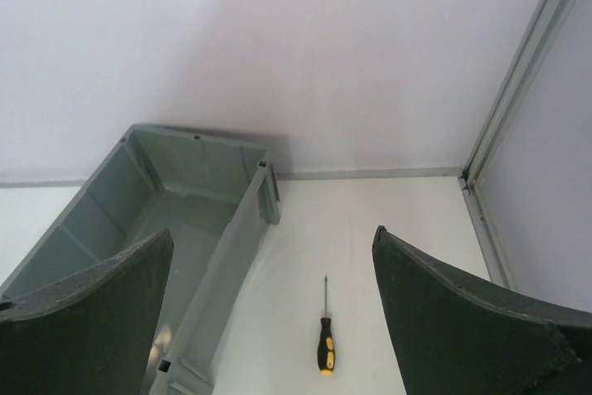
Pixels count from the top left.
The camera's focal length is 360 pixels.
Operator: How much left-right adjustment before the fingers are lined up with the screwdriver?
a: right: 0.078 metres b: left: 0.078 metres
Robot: a
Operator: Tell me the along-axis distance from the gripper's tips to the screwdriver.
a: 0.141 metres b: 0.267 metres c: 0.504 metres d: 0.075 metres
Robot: d
